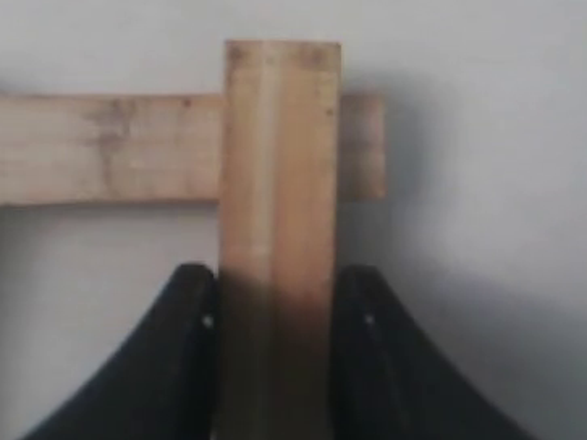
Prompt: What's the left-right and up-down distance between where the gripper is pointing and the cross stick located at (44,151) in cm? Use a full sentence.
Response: The in-plane displacement between the gripper axis and the cross stick located at (44,151) amounts to 3.4 centimetres left and 2.6 centimetres up.

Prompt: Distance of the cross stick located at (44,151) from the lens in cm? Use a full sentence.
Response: The cross stick located at (44,151) sits 11.7 centimetres from the camera.

